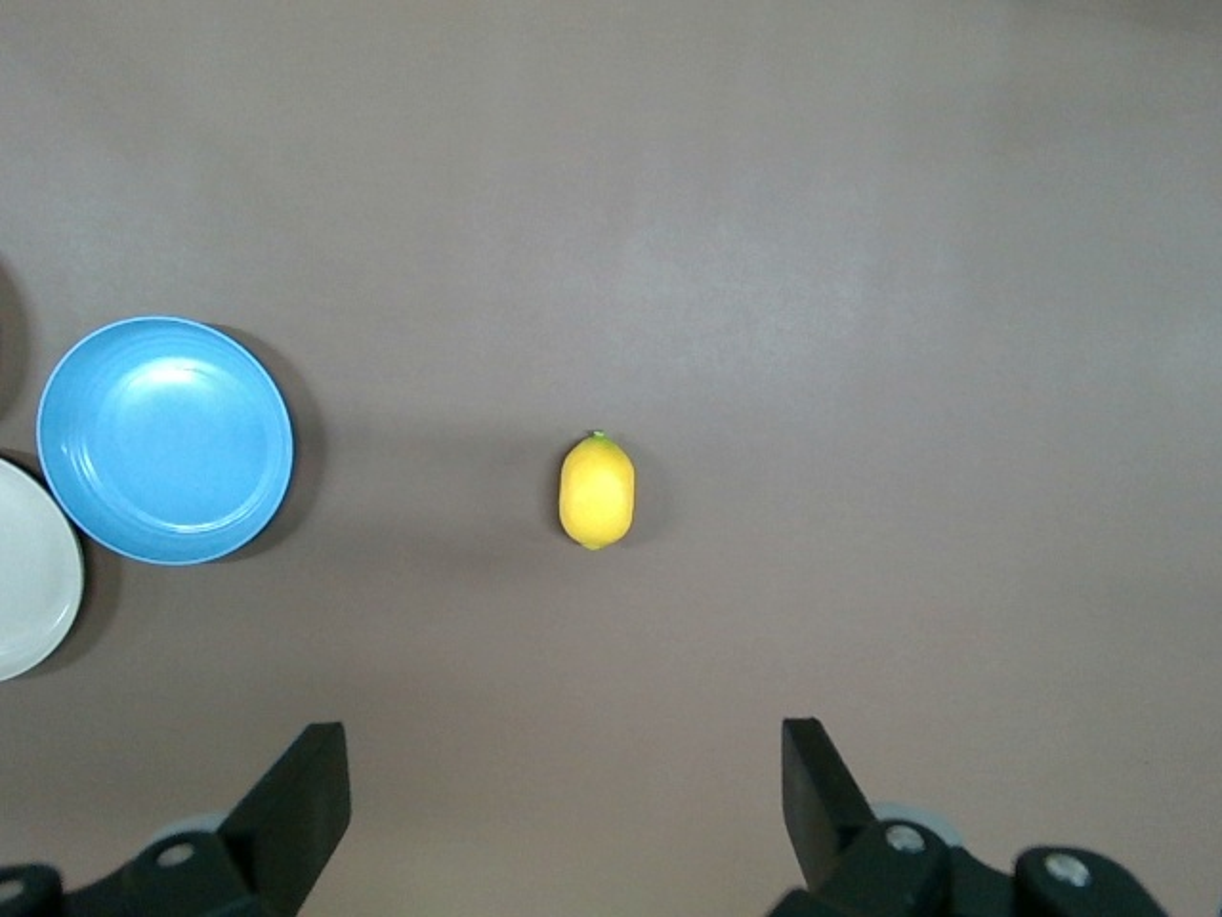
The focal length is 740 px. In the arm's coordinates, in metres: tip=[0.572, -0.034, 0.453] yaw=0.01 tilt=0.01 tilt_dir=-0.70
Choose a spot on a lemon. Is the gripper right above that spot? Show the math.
Lemon: pixel (598, 491)
Going straight down, the gripper lands at: (591, 474)
Gap right in the image ~ 0.006 m
Gap up in the image ~ -0.013 m
Image right, in the arm's axes = (cos(yaw), sin(yaw)) = (cos(0.01), sin(0.01)) = (1.000, 0.010)
Image up, in the arm's axes = (-sin(yaw), cos(yaw)) = (-0.010, 1.000)
Move = gap right * image right + gap up * image up = 0.006 * (1.000, 0.010) + (-0.013) * (-0.010, 1.000) = (0.006, -0.013) m
Goal = tip + move = (0.572, -0.034) + (0.006, -0.013) = (0.578, -0.047) m
Length of the move = sqrt(0.006**2 + (-0.013)**2) = 0.014 m
Lined up (within 0.02 m)? 0.014 < 0.02, so yes
